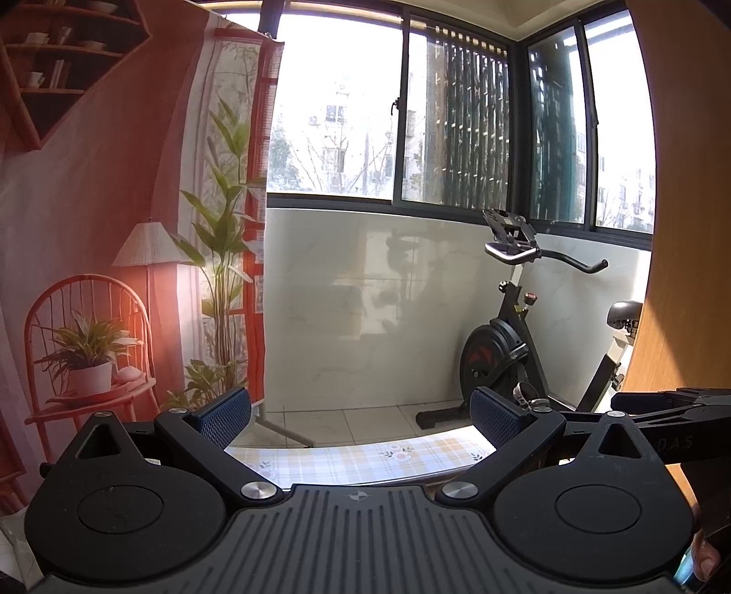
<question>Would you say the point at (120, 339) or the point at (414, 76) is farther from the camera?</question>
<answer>The point at (414, 76)</answer>
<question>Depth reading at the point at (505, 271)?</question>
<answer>5.5 feet</answer>
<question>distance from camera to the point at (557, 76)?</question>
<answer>4.4 feet</answer>
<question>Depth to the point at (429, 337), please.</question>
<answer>5.6 feet</answer>
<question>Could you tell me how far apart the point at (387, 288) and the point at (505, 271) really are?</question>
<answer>2.1 feet</answer>
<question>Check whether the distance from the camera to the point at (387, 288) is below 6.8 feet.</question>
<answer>Yes</answer>
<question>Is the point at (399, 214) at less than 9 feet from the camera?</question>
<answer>Yes</answer>
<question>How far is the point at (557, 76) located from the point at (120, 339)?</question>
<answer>7.6 feet</answer>
